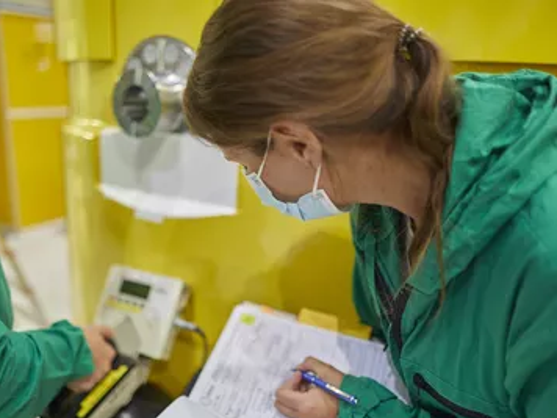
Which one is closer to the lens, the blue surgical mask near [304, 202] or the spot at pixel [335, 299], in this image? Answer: blue surgical mask near [304, 202]
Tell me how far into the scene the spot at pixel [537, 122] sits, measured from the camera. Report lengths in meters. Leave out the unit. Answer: 0.833
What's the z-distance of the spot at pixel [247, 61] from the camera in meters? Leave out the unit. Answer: 0.840
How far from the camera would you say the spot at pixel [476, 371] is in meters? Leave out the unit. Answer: 0.888
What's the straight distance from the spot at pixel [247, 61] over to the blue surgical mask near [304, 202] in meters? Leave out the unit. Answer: 0.200
